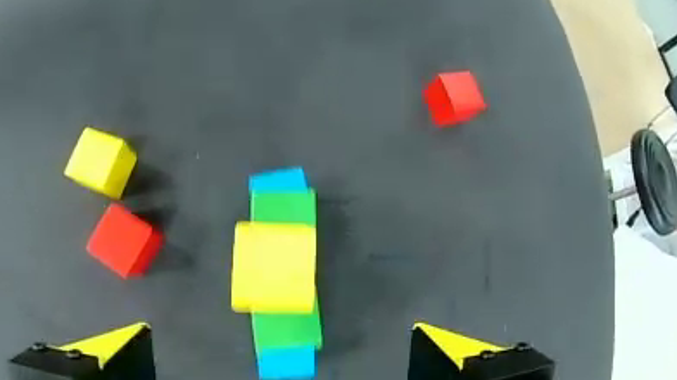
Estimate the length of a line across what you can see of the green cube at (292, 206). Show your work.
Real span ≈ 2.9 cm
Edge pixels: (251, 206), (315, 206)
Span in the image = 315 − 251 = 64 px
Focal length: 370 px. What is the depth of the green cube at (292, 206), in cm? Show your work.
Depth = focal length × real span ÷ span in the image = 370 × 2.9 ÷ 64 = 16.8 cm
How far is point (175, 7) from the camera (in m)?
0.255
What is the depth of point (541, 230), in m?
0.251
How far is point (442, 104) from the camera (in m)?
0.243
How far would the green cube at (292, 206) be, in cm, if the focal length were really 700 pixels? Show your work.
Depth = focal length × real span ÷ span in the image = 700 × 2.9 ÷ 64 = 31.7 cm
